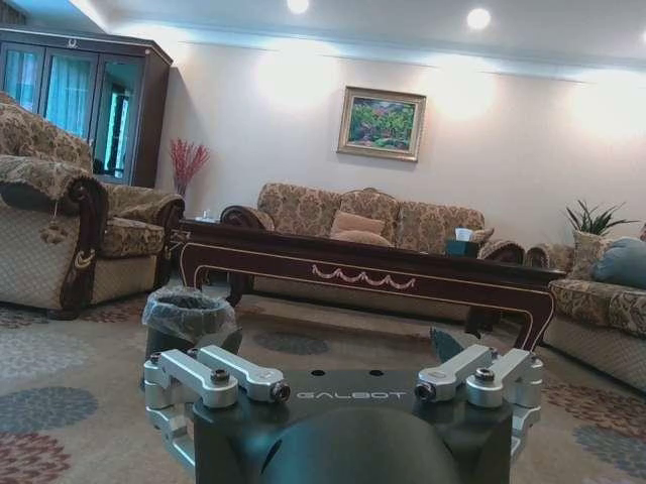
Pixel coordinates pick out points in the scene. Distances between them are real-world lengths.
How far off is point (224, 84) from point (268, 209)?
1436 millimetres

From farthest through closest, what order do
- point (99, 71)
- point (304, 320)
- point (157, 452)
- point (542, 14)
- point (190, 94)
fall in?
point (190, 94), point (99, 71), point (542, 14), point (304, 320), point (157, 452)

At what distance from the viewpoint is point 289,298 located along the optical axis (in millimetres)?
3011

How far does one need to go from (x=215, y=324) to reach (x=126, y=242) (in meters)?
1.08

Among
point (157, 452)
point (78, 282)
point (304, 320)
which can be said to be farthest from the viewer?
point (304, 320)

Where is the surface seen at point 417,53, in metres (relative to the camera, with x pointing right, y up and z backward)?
(0.974, 1.866, -3.842)

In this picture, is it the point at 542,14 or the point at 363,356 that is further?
the point at 542,14

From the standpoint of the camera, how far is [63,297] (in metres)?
1.68

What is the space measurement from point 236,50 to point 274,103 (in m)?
0.67

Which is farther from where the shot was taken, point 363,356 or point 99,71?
point 99,71

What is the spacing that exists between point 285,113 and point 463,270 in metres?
2.80

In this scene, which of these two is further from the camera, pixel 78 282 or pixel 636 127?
pixel 636 127

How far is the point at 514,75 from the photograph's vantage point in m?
3.78

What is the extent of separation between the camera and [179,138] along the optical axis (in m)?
3.81

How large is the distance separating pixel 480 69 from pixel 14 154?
381.5 centimetres

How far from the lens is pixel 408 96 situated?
150.70 inches

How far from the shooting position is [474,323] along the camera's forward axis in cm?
242.2

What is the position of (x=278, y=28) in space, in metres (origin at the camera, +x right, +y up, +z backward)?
(-0.394, 2.146, -3.904)

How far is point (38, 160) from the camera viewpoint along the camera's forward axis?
5.174 feet

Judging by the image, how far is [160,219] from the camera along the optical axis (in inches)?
96.47

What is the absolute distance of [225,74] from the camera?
3.98m

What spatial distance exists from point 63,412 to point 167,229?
65.95 inches

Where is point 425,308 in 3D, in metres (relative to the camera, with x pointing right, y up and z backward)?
(0.778, -0.462, -2.855)
